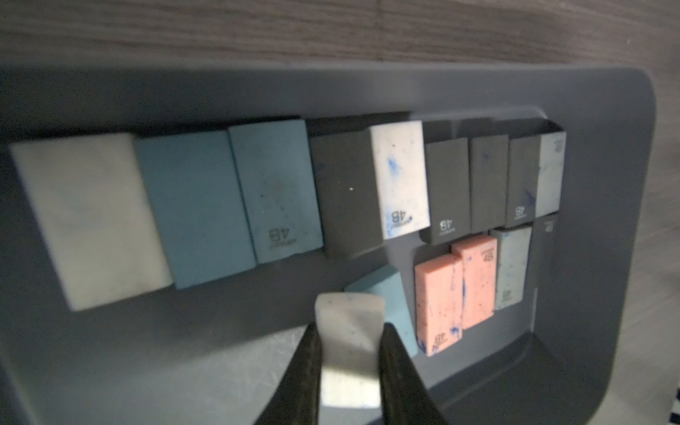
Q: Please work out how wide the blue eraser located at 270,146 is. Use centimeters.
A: 2.3 centimeters
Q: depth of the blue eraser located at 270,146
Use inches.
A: 3.0 inches
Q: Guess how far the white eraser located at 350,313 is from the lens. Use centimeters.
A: 7.9 centimeters
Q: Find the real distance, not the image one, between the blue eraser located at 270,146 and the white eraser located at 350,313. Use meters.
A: 0.058 meters
